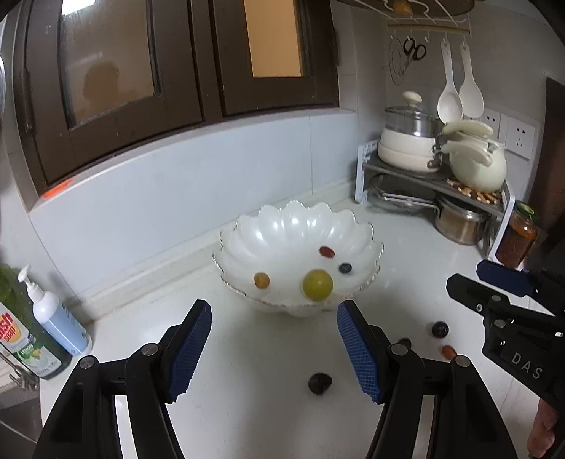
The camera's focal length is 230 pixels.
Taking the spot at (209, 419) as the reference, the spot at (427, 111) is farther away by 24.7 cm.
The distance from the camera to the spot at (217, 414) comes out to 21.6 cm.
The camera sees the spot at (366, 195) at a depth of 64.2 cm.
